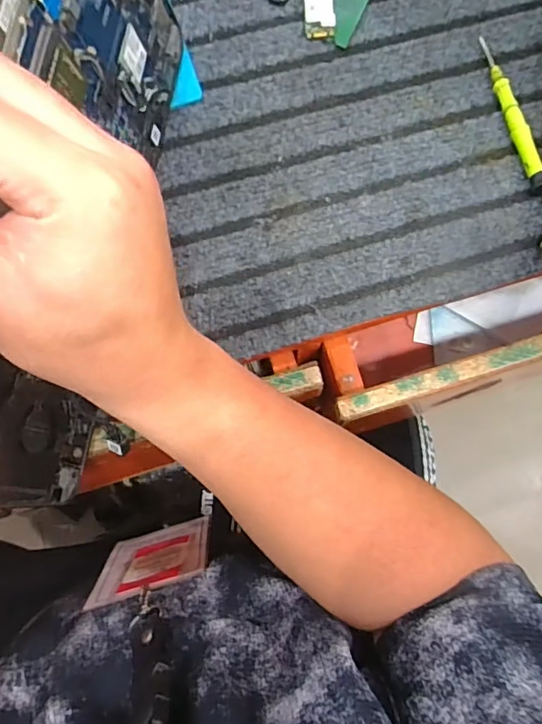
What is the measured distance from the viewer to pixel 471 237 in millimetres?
375

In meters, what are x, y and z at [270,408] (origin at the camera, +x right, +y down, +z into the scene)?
(0.000, 0.024, 0.261)

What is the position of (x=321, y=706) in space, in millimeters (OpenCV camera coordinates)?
(26, 176, 245)

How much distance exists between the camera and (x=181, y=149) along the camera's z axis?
39.6cm

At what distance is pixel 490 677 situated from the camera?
0.233 meters

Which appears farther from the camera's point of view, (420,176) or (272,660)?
(420,176)

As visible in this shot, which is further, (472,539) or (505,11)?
(505,11)

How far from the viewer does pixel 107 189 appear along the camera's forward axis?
18.6cm

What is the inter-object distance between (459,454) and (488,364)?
986 millimetres

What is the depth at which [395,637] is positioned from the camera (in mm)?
289

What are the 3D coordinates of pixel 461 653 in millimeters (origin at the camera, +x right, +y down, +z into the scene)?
(100, 152, 249)

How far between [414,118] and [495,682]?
37.4 cm

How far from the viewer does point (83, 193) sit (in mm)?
182

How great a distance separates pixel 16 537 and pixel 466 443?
1024mm

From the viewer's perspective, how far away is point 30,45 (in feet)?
0.900

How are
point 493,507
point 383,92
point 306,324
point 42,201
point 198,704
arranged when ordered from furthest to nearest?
1. point 493,507
2. point 383,92
3. point 306,324
4. point 198,704
5. point 42,201

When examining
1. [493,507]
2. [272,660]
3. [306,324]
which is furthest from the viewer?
[493,507]

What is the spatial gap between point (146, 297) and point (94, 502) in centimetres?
84.5

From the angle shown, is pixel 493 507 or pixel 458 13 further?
pixel 493 507

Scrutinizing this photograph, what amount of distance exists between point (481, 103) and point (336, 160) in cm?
12.0

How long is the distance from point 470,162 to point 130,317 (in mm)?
303

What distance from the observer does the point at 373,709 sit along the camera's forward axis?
236 mm

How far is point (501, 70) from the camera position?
40.2 centimetres
